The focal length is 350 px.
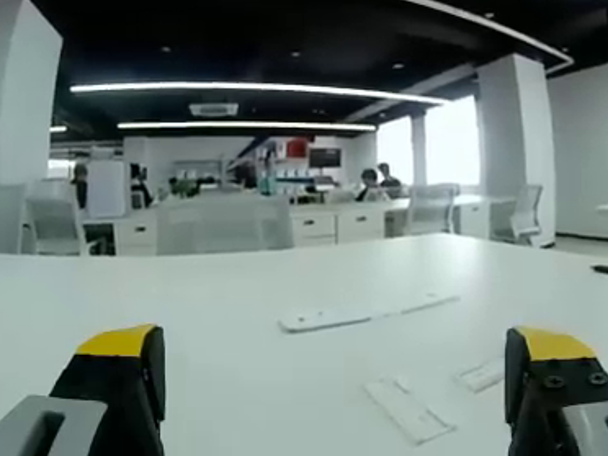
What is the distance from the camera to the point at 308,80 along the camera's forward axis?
484.4 cm

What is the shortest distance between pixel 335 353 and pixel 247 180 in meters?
4.931

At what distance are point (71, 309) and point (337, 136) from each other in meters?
5.366

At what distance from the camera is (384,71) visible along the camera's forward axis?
4475 mm

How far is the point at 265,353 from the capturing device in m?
0.465

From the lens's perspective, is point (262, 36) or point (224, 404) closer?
point (224, 404)

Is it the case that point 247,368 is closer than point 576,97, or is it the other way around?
point 247,368

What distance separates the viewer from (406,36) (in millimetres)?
3560

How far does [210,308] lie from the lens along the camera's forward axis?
0.682m

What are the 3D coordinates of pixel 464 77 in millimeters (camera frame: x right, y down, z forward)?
(2381, -2209, 4415)

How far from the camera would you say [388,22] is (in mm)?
3287

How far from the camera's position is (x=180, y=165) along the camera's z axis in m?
5.477

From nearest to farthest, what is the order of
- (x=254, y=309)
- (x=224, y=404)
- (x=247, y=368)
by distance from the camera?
(x=224, y=404), (x=247, y=368), (x=254, y=309)

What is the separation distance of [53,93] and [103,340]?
3794 millimetres

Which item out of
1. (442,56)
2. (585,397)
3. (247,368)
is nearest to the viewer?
(585,397)

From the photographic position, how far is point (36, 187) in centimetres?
221.6

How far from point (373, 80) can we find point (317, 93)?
92.3 centimetres

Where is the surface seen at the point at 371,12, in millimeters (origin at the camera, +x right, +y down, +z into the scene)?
(693, -2280, 3127)

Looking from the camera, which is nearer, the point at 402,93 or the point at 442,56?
the point at 442,56

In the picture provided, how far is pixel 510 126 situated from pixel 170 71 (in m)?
4.646

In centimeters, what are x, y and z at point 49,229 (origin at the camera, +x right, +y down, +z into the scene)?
(-178.4, 5.9, 195.7)

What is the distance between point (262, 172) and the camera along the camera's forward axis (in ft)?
16.977

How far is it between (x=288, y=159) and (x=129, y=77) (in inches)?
109.59
